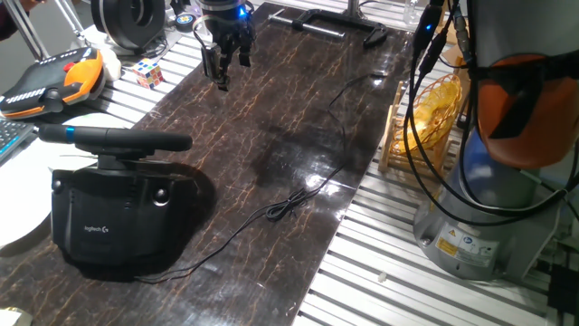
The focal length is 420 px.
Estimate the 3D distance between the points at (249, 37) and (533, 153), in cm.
55.6
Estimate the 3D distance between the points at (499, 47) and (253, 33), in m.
0.486
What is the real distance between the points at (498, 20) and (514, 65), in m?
0.052
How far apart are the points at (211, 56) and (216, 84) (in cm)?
7.6
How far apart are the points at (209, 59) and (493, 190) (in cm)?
51.7
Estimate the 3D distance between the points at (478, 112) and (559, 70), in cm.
9.6
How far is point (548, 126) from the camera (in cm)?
46.2
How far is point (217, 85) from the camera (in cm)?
79.0
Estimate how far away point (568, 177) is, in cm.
49.7
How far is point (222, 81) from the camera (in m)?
0.784
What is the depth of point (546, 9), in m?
0.425
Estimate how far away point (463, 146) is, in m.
0.695
